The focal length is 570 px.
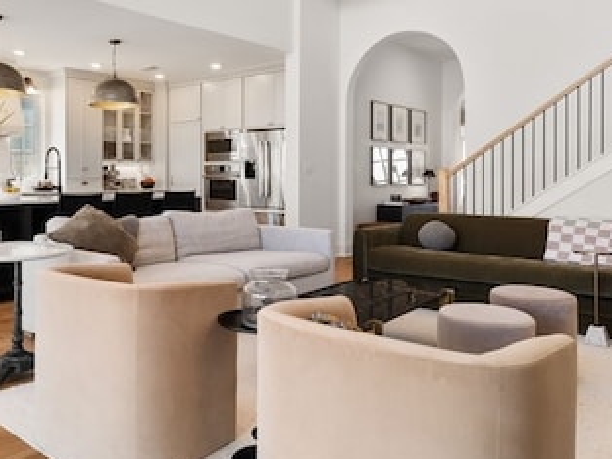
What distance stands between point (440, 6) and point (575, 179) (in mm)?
2694

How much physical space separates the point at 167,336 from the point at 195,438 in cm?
45

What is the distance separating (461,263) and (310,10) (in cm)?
378

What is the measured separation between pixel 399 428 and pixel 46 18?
502cm

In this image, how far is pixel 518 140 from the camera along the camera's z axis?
6623mm

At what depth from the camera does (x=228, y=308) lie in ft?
7.11

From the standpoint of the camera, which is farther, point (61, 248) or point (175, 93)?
point (175, 93)

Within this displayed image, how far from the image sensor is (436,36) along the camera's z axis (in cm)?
691

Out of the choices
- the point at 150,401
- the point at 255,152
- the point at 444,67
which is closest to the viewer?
the point at 150,401

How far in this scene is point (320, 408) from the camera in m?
1.47

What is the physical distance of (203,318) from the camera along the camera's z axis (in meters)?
2.06

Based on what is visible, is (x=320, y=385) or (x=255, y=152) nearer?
(x=320, y=385)

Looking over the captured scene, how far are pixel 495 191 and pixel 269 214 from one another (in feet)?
8.85

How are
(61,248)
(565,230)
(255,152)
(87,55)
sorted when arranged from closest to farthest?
(61,248) < (565,230) < (87,55) < (255,152)

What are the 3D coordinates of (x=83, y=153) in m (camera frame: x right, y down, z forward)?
(-3.12, -1.05, 7.45)

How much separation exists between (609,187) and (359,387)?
4.56m

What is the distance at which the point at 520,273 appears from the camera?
4490 mm

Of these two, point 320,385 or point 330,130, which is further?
point 330,130

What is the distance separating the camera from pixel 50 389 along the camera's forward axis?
7.04ft

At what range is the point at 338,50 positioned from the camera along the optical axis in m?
7.47

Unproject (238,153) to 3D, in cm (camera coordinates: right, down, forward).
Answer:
(-99, -108, 796)

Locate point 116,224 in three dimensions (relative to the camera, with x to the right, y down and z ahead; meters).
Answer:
(-1.27, -0.03, 3.63)

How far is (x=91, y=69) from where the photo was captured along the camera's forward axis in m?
7.40
